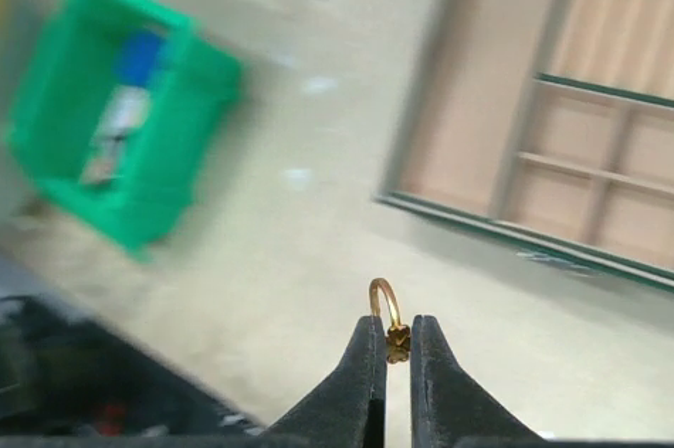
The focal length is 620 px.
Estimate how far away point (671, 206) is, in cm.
32.9
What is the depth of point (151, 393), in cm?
49.1
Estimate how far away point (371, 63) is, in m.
0.44
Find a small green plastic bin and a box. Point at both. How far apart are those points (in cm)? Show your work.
Small green plastic bin: at (132, 209), depth ≈ 43.2 cm
Box: at (656, 53), depth ≈ 32.4 cm
Difference across the image ≈ 33.3 cm
Depth difference = 43.2 - 32.4 = 10.8 cm
Distance = √(difference across the image² + depth difference²) = √(33.3² + 10.8²) = 35.0 cm
